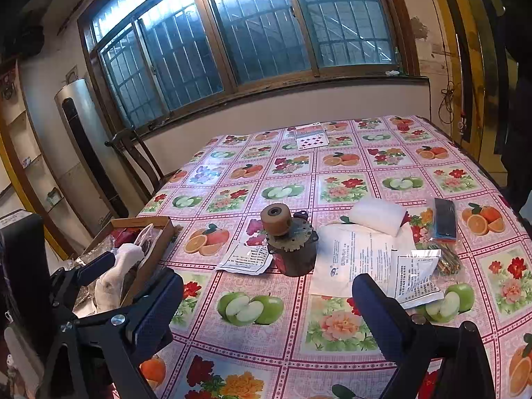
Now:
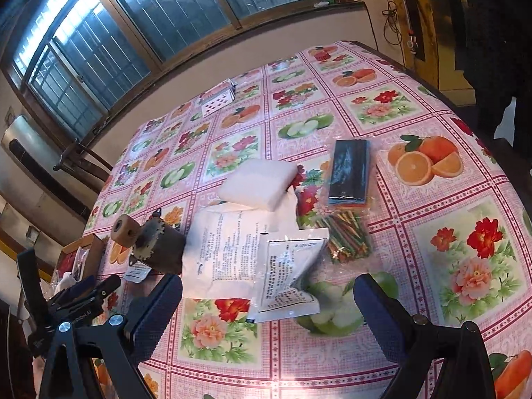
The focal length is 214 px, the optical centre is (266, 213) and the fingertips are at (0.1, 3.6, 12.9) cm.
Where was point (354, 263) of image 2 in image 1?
[450, 276]
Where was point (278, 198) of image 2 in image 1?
[398, 229]
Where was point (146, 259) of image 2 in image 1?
[292, 251]
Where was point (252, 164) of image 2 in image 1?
[373, 201]
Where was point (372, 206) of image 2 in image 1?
[456, 244]
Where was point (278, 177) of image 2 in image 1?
[398, 215]
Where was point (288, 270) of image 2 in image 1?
[415, 276]
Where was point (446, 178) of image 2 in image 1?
[496, 232]
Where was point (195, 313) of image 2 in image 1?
[325, 310]
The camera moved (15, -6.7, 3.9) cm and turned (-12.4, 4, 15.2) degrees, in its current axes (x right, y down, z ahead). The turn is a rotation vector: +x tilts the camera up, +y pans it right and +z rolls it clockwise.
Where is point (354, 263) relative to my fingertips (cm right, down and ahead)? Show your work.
Match in image 1: (450, 276)
Lens distortion: large, but it mostly cancels out here
With the camera's turn undone = (450, 276) rotated by (12.4, -4, -15.2) degrees = (426, 182)
Parallax in y = 182 - 263 = -81 px
Pixels from centre = 182 - 213 = -31 px
Depth = (focal length * move down - pixels from centre * move ahead) / parallax = (214 * (-6.7) - (-31) * 3.9) / (-81) = (-1433.8 - (-120.9)) / (-81) = -1312.9 / (-81) = 16.2 cm
Right of the camera ~ 7.3 cm
Down from the camera ~ 4.2 cm
From the fingertips = (right, down, depth) - fingertips = (7.3, 4.2, 16.2) - (0.1, 3.6, 12.9) = (7.2, 0.6, 3.3) cm
Between the fingers? no
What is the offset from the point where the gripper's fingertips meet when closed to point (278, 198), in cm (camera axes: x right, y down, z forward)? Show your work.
Match in image 1: (398, 229)
Lens distortion: too large to triangulate
Depth ~ 22.9 cm
Right of the camera = (x - centre x) * depth / focal length = (278 - 266) * 22.9 / 214 = 1.3 cm
Down from the camera = (y - centre y) * depth / focal length = (198 - 213) * 22.9 / 214 = -1.6 cm
From the fingertips = (right, down, depth) - fingertips = (1.3, -1.6, 22.9) - (0.1, 3.6, 12.9) = (1.2, -5.2, 10.0) cm
Between the fingers? no
